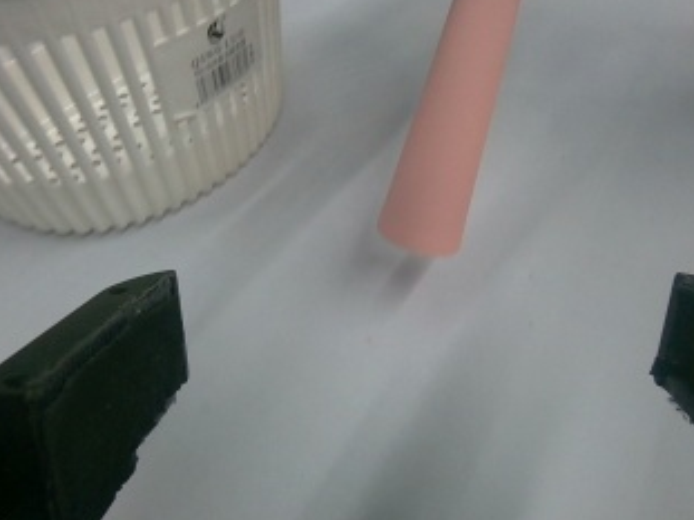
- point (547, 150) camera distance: 25 centimetres
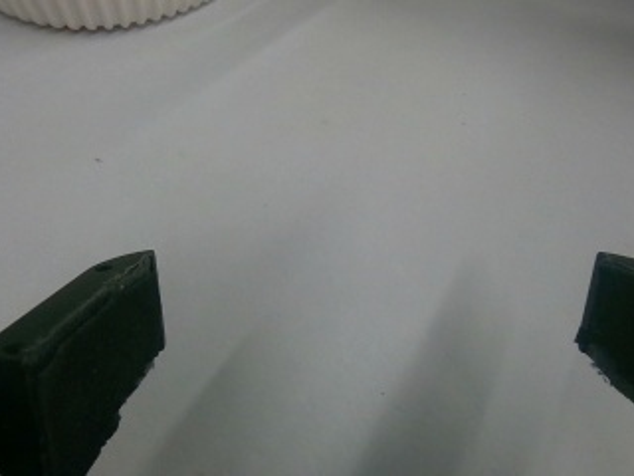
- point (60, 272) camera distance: 13 centimetres
